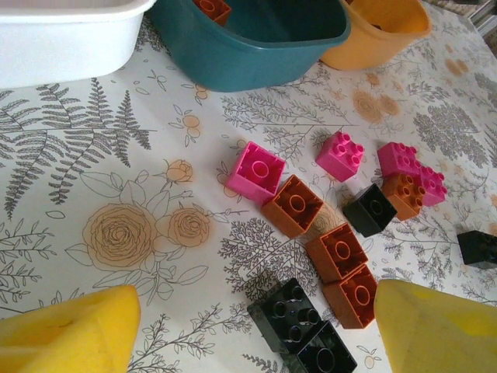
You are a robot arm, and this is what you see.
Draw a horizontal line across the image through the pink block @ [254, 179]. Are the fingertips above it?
No.

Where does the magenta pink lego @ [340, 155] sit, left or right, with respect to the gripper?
Right, that's it.

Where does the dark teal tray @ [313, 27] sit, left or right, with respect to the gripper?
Right, that's it.

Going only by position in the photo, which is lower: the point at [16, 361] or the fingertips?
In the photo, the point at [16, 361] appears lower than the fingertips.

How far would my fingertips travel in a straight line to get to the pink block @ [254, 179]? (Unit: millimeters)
Around 124 millimeters to the pink block @ [254, 179].

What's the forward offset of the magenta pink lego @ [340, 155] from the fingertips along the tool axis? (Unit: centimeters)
Roughly 17.3 centimeters ahead of the tips.

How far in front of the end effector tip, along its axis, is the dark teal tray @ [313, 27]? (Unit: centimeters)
26.2 centimeters in the pointing direction.

